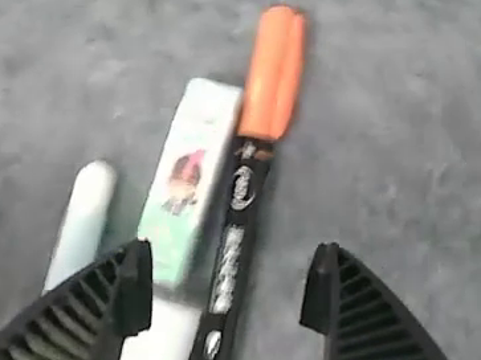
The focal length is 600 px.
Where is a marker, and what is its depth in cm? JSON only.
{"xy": [86, 215], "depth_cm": 18.9}
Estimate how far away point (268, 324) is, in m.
0.18
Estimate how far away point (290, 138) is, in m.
0.18
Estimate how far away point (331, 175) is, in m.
0.18
